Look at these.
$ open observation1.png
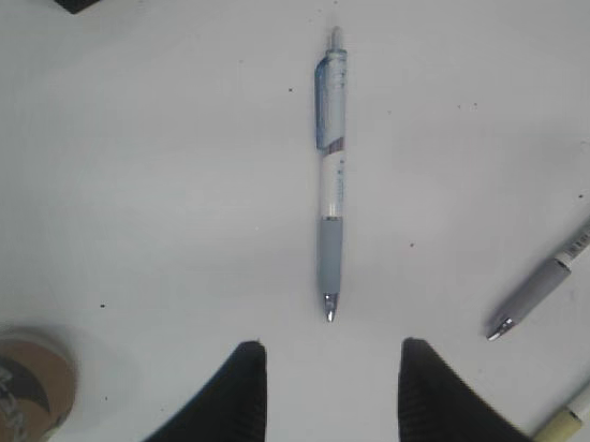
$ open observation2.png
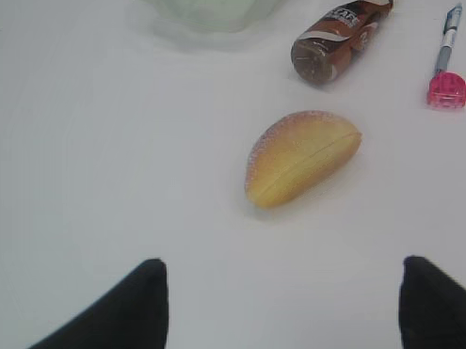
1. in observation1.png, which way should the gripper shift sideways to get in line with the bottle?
left
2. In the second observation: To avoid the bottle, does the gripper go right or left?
left
